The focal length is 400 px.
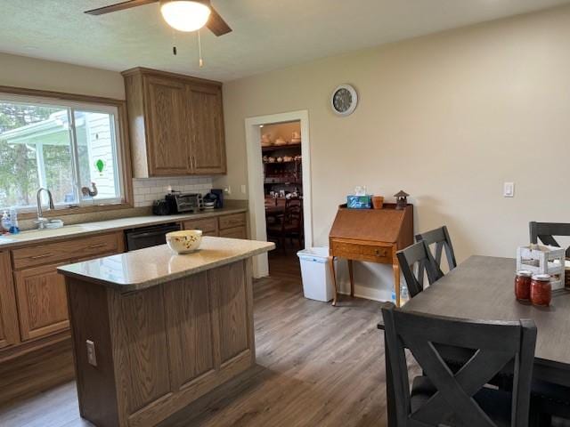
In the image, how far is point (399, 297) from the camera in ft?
11.0

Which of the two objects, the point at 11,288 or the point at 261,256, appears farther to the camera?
the point at 261,256

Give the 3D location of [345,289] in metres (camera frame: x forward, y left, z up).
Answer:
(4.25, -0.63, -0.80)

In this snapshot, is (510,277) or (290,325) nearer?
(510,277)

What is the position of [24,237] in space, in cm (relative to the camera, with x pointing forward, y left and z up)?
(316, 204, -19)

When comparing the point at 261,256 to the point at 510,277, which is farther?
the point at 261,256

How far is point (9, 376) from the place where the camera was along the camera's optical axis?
2797mm

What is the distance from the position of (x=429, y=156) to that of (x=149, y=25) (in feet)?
8.25

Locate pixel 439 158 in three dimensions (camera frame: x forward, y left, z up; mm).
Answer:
(3512, -1348, 478)

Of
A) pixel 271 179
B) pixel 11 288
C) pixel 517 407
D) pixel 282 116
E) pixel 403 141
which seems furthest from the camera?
pixel 271 179

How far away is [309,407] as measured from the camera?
89.8 inches

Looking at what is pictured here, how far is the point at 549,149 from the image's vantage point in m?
3.04

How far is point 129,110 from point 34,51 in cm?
105

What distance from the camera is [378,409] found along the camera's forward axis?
2.23 metres

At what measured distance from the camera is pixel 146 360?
6.93ft

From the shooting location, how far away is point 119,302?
6.49 feet

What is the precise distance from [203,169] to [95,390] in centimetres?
309

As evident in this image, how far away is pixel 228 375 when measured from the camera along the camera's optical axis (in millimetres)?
2580

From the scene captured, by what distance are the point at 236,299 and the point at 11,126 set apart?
2696 mm

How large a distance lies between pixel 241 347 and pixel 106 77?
3.16 metres

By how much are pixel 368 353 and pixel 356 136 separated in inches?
81.5

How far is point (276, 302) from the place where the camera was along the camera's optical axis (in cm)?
410

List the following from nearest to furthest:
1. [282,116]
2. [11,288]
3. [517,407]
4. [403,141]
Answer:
[517,407] < [11,288] < [403,141] < [282,116]
